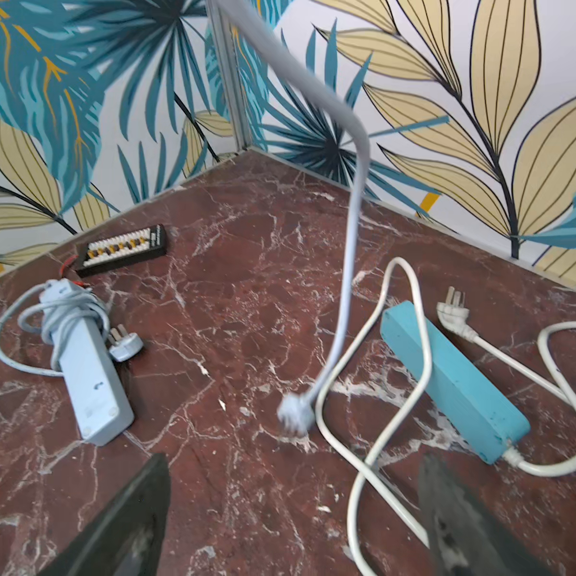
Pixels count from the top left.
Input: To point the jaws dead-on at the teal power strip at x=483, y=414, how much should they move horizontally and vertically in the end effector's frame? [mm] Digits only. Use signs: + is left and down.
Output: (-164, 131)
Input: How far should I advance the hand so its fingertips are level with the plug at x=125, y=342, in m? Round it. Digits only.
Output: 0.27
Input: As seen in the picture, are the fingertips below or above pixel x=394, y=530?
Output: above
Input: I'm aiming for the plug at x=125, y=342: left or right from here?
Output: left
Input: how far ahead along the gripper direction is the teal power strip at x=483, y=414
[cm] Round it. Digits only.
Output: 14
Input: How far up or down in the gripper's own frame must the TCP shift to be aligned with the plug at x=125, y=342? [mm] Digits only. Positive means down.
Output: 154
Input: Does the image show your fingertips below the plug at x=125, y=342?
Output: yes
